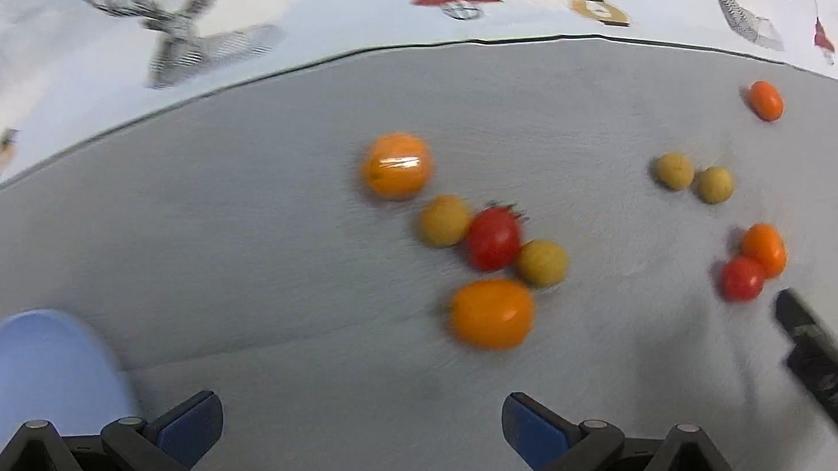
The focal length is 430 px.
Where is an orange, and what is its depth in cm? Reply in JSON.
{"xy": [396, 165], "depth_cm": 22.3}
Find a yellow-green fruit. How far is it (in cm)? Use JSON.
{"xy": [444, 221], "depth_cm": 21.9}
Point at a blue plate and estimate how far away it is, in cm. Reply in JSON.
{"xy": [39, 385], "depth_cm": 22.2}
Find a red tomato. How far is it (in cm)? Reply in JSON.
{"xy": [493, 239], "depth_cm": 20.9}
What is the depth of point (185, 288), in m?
0.24
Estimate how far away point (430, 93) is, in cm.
27.0
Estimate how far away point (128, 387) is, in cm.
22.5
